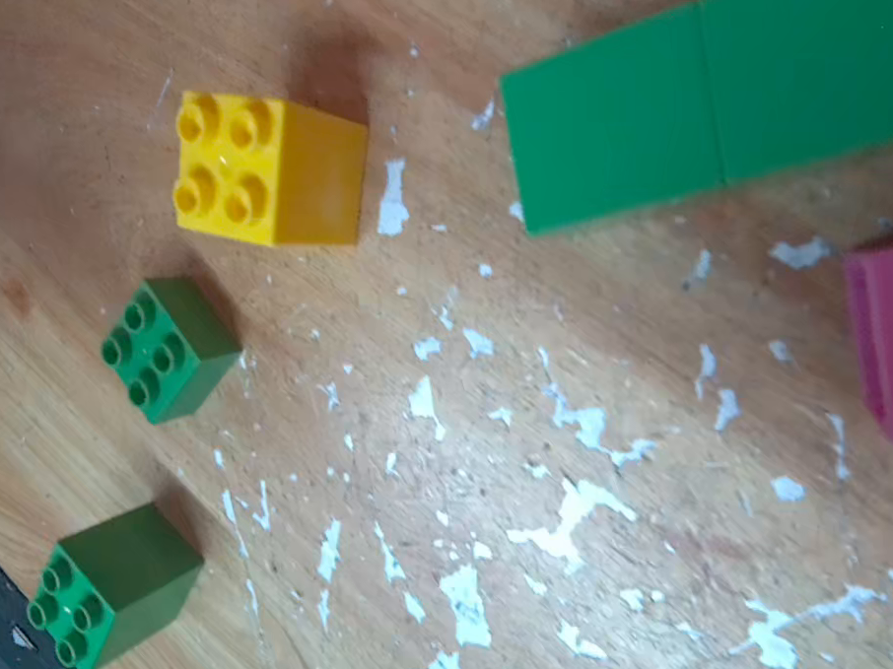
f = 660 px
The green brick located at (121, 572) lands on which side, right or left, if the image is flipped top-to-bottom?
Left
Moving the green brick located at (121, 572) the least distance sideways to touch a side border, which border, left or right, would it touch?
Left
